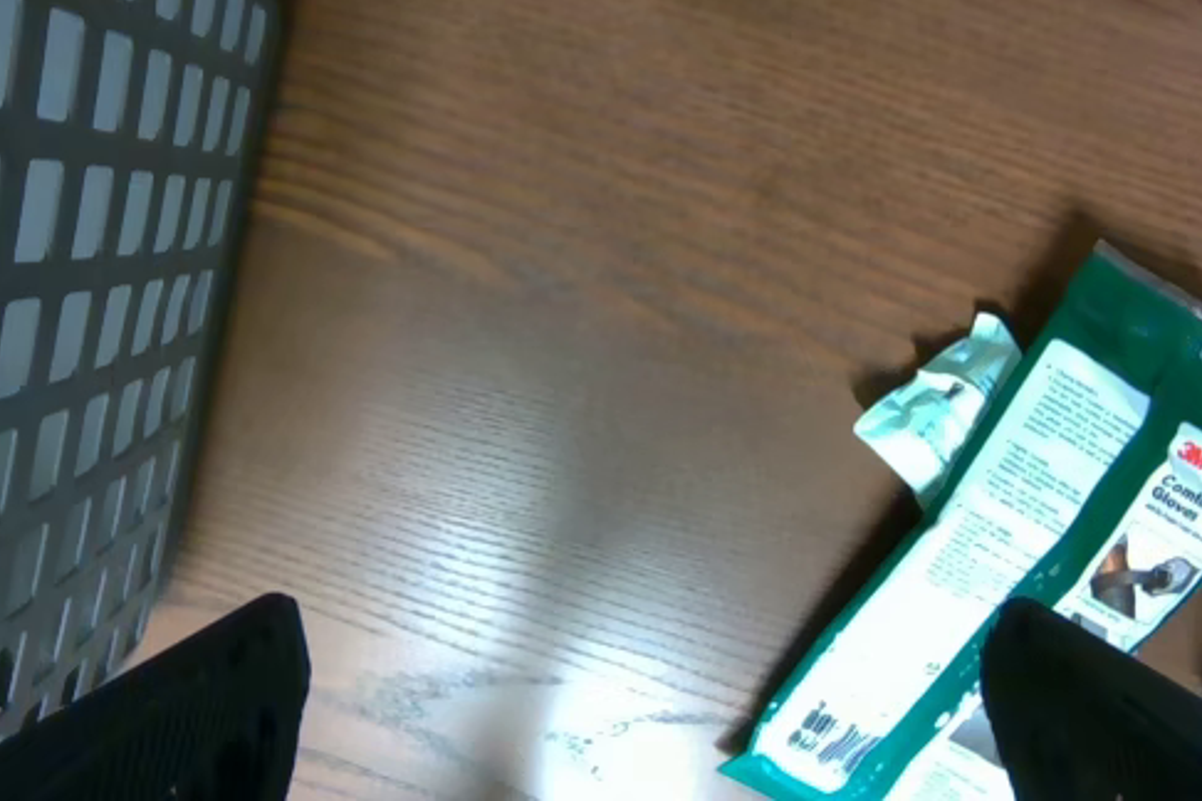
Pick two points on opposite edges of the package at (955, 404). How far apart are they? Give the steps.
Actual size ≈ 7.6 cm
Edges: (890, 463), (1017, 350)
Size in the image = √((1017 - 890)² + (463 - 350)²) = 170 px
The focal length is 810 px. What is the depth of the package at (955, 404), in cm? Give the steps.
Depth = focal length · actual size / size in the image = 810 · 7.6 / 170 = 36.2 cm
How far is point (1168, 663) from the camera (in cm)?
39.8
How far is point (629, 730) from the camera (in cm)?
40.3
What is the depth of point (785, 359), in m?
0.377
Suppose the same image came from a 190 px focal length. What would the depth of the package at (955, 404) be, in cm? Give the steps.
Depth = focal length · actual size / size in the image = 190 · 7.6 / 170 = 8.5 cm
